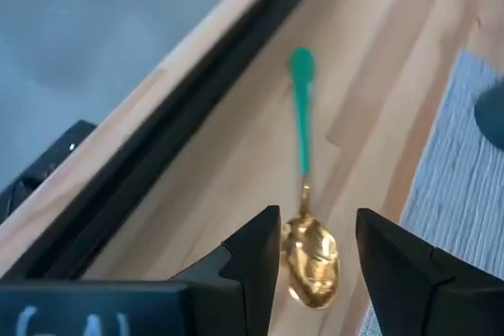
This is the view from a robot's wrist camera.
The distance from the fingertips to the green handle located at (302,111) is 106 mm.
